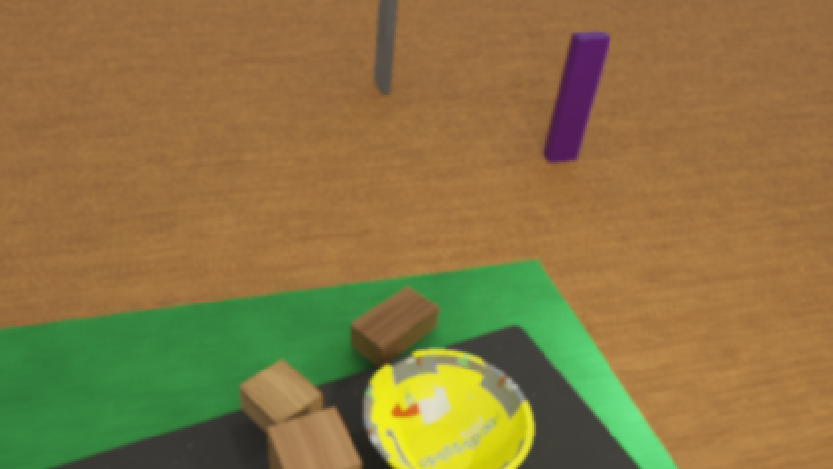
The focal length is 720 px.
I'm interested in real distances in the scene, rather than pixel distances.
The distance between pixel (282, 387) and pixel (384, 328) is 124mm.
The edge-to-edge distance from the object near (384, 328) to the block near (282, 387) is 80mm.
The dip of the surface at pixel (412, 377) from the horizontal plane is 56 deg.
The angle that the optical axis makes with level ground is 38 deg.
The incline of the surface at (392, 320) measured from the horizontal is 0 deg.
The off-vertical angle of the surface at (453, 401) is 45 deg.
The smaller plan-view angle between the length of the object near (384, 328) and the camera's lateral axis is 48 deg.
